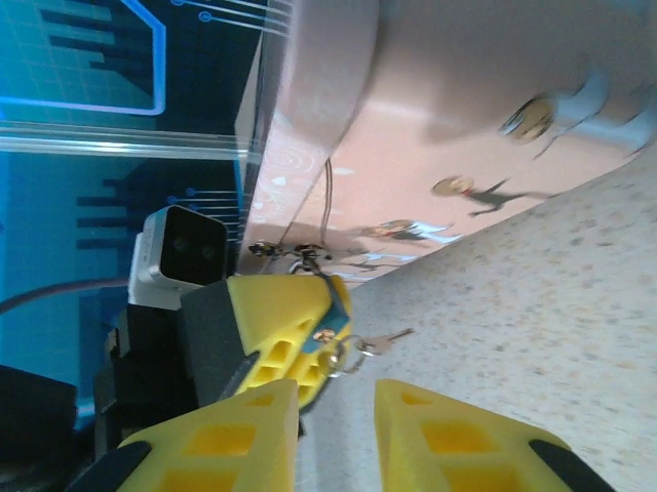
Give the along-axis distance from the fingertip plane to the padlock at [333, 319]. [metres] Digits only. 0.06
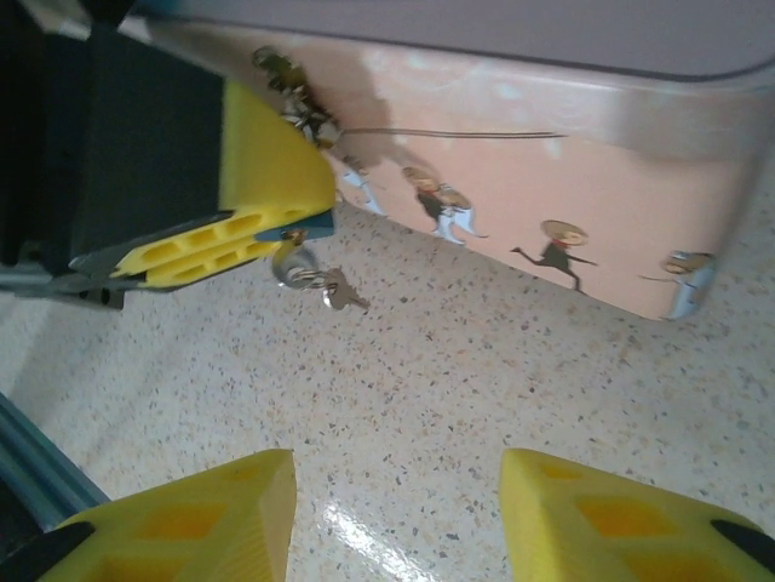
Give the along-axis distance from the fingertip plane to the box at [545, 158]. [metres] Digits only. 0.04
